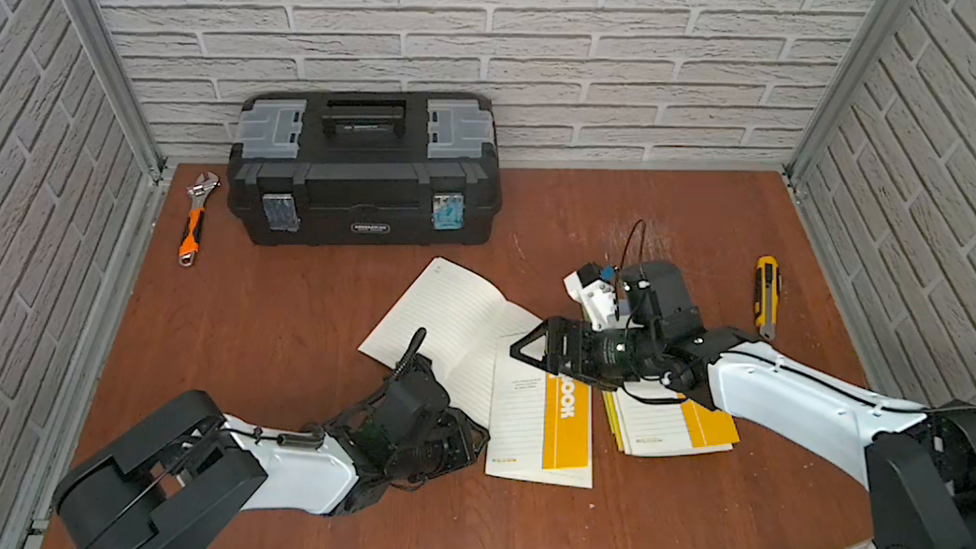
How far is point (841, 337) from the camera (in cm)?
101.9
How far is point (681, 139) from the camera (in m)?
1.231
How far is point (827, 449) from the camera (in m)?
0.532
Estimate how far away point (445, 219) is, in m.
1.023
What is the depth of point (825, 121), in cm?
115.6
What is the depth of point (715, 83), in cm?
113.2
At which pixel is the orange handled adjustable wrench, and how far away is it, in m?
(191, 237), 1.109 m
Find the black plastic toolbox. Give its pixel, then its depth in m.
(306, 167), 0.980 m
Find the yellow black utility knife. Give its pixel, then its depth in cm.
(767, 268), 107.4 cm
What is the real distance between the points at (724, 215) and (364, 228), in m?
0.616
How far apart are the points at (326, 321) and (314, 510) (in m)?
0.420
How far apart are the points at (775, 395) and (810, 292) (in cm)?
57.0
